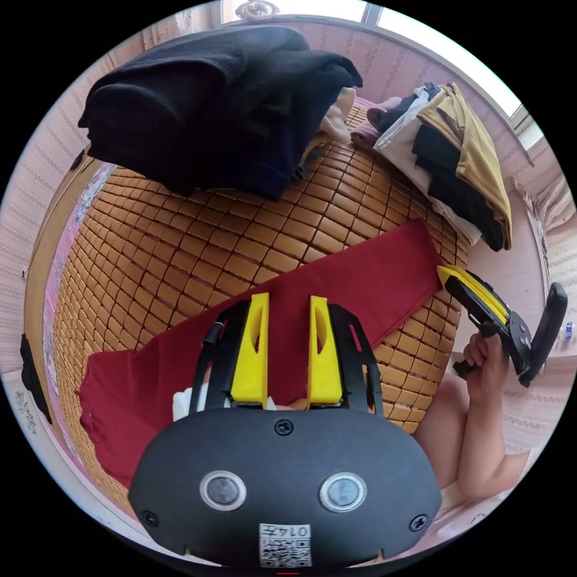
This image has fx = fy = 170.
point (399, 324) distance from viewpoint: 15.6 centimetres.
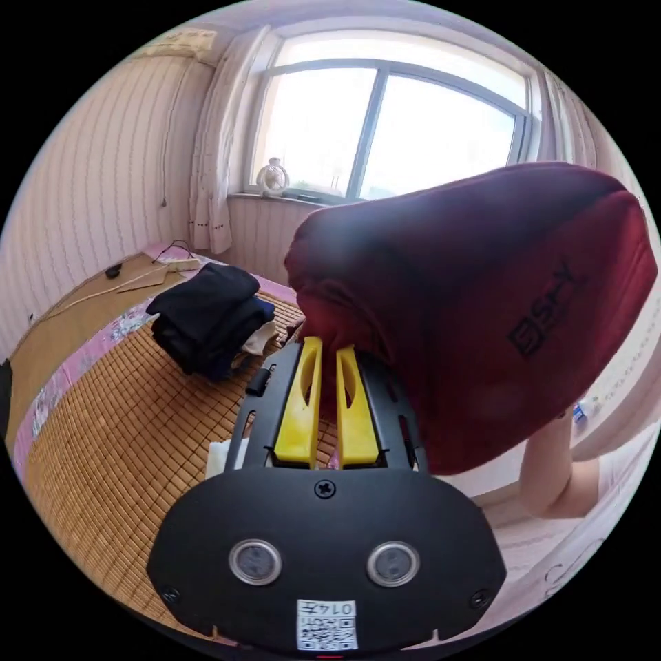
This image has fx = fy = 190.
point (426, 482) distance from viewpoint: 4.6 centimetres.
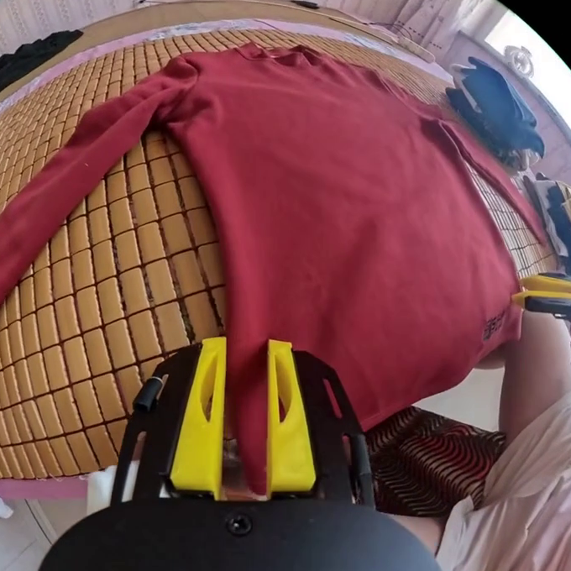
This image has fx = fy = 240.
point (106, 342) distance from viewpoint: 14.5 centimetres.
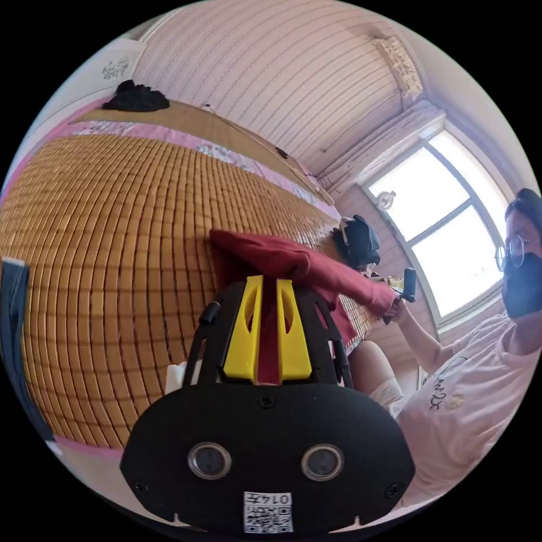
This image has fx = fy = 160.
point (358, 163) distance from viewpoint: 140.8 centimetres.
